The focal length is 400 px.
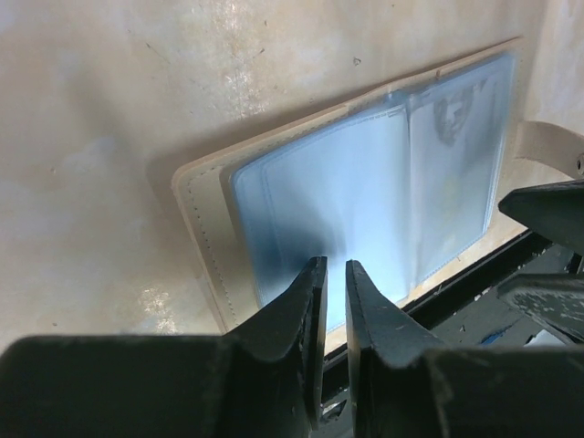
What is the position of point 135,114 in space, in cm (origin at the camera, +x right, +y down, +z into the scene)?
(-3.9, -2.6, 10.2)

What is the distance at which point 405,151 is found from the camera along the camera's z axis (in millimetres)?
150

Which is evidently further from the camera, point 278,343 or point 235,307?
point 235,307

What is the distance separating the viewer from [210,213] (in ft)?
0.401

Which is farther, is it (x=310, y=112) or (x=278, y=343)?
(x=310, y=112)

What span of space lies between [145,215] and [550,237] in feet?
0.532

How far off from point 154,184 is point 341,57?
0.068m

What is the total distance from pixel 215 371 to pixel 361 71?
117 millimetres

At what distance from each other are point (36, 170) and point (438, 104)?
0.132 metres

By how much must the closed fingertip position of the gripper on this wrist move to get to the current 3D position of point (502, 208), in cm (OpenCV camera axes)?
(7.6, -2.4, 1.5)

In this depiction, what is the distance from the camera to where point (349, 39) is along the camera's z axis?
121 mm

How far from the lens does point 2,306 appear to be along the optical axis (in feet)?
0.355

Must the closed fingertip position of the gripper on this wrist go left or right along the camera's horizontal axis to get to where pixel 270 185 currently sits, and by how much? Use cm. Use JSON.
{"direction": "left", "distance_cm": 2.2}

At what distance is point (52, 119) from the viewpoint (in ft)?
0.310

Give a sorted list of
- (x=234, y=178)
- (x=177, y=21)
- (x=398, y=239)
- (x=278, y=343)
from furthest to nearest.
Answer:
1. (x=398, y=239)
2. (x=234, y=178)
3. (x=177, y=21)
4. (x=278, y=343)

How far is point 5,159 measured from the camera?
9.4 cm

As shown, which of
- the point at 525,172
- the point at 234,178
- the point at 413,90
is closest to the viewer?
the point at 234,178

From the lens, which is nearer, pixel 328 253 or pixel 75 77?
pixel 75 77

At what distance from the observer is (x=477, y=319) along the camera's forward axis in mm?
268

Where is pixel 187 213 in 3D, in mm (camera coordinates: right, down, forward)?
(-30, -2, 119)

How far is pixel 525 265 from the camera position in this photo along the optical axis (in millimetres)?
269

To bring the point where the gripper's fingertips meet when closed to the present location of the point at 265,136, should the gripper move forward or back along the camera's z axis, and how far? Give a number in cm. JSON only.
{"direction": "back", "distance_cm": 2.7}

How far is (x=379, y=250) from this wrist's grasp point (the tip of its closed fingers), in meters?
0.028

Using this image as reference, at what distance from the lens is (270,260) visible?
0.454 ft

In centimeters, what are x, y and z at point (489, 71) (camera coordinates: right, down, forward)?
(8.3, -6.2, 15.8)

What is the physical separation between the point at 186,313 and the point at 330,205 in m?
0.062

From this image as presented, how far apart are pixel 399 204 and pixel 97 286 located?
11.1cm
